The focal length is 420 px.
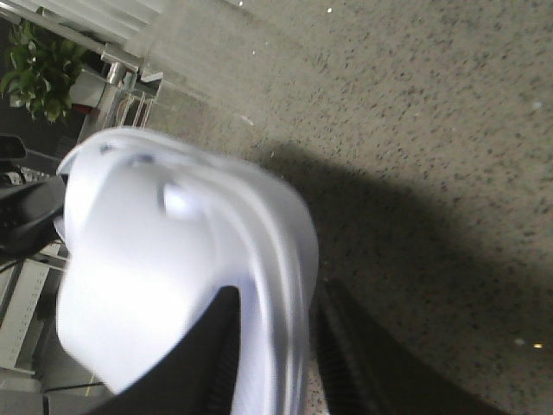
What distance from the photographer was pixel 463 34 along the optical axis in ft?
0.761

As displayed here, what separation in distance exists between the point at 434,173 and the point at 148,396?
0.187 m

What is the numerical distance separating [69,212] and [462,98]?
228mm

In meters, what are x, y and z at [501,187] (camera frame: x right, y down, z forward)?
(0.097, -0.005, 0.187)

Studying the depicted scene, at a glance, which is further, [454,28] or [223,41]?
[223,41]

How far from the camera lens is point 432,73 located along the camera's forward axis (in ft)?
0.792

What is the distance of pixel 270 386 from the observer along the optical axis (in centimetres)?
12.2

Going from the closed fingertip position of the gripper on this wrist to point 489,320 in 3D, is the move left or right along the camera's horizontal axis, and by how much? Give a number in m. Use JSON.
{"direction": "right", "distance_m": 0.085}

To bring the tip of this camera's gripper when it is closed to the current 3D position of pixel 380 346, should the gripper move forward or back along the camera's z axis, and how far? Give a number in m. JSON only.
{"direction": "back", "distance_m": 0.038}

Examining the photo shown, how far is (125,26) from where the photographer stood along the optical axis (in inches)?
52.97

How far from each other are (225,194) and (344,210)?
0.117m

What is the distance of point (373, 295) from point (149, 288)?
11.6cm

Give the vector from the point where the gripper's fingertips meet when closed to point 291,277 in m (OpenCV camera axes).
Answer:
(0.003, -0.006, 0.019)

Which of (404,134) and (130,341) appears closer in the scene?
(130,341)

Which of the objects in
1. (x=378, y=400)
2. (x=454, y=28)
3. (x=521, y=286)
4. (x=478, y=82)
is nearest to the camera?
(x=378, y=400)

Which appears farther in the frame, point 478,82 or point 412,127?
point 412,127

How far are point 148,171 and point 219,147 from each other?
27.1 cm

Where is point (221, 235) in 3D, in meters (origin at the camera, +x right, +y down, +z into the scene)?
(-0.022, 0.014, 0.160)

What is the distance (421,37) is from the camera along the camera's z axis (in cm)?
25.8

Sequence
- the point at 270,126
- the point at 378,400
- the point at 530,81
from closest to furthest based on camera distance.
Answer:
the point at 378,400 < the point at 530,81 < the point at 270,126

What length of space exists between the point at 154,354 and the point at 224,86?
16.35 inches

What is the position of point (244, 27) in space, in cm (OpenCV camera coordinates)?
(-4.5, -21.6, 53.6)

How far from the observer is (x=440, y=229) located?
20.5 centimetres

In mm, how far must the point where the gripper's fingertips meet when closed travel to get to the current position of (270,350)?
15

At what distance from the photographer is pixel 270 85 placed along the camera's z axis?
41.5 cm

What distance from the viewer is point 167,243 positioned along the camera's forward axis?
0.586 ft

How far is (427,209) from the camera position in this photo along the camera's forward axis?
0.215m
